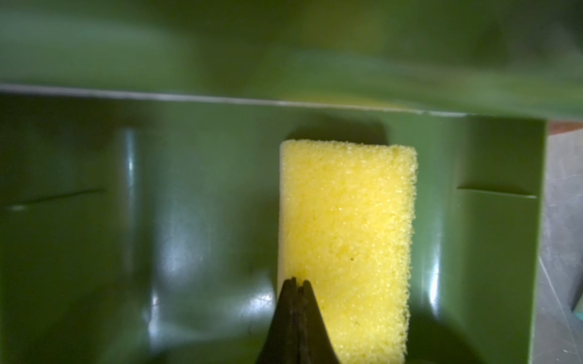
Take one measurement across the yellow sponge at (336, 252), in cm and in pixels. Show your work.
True size ≈ 6.9 cm
Edges: (278, 249), (410, 256)
Size in pixels = sqrt((410 - 278)^2 + (256 - 249)^2) = 132 px
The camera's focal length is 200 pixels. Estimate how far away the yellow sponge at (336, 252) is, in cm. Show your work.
Distance = focal length * true size / size in pixels = 200 * 6.9 / 132 = 10.5 cm
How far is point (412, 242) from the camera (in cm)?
13.0
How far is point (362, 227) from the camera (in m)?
0.101
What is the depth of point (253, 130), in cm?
11.2
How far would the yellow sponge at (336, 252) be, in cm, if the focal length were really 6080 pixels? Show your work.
Distance = focal length * true size / size in pixels = 6080 * 6.9 / 132 = 317.8 cm
